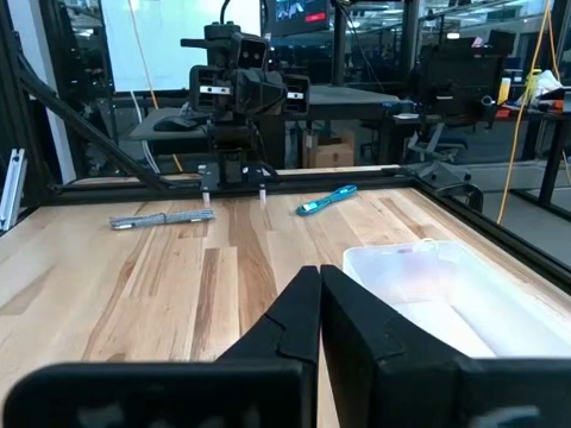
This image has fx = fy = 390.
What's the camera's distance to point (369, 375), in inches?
It's roughly 2.4 inches from the lens.
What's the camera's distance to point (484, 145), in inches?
It's roughly 140.4 inches from the lens.
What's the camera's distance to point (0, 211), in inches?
It's roughly 24.4 inches from the lens.
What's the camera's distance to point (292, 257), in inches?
It's roughly 20.3 inches from the lens.
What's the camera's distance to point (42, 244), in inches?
It's roughly 21.7 inches from the lens.
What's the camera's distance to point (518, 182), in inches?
It's roughly 137.0 inches from the lens.
